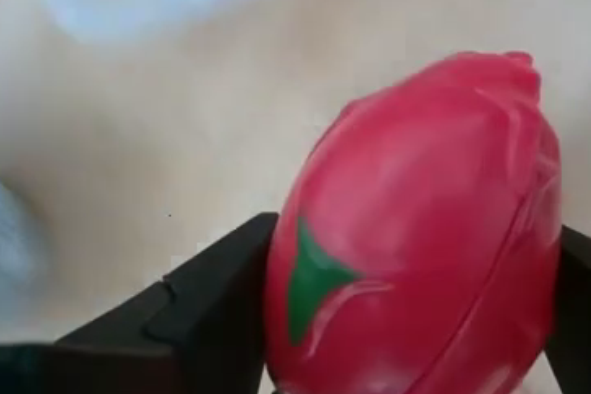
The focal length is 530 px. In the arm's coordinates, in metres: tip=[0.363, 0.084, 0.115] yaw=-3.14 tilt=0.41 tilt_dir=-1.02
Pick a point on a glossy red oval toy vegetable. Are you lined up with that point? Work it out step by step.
Glossy red oval toy vegetable: at (415, 245)
Going straight down, the gripper lands at: (406, 241)
Error right in the image: about 0.006 m
Error up in the image: about 0.007 m
Image right, in the arm's axes = (cos(yaw), sin(yaw)) = (cos(-3.14), sin(-3.14)) = (-1.000, -0.002)
Image up, in the arm's axes = (-sin(yaw), cos(yaw)) = (0.002, -1.000)
Move = error right * image right + error up * image up = 0.006 * (-1.000, -0.002) + 0.007 * (0.002, -1.000) = (-0.006, -0.007) m
Target = tip + move = (0.363, 0.084) + (-0.006, -0.007) = (0.357, 0.077) m
Length of the move = sqrt((-0.006)^2 + (-0.007)^2) = 0.009 m
Lined up (within 0.02 m)? 0.009 < 0.02, so yes
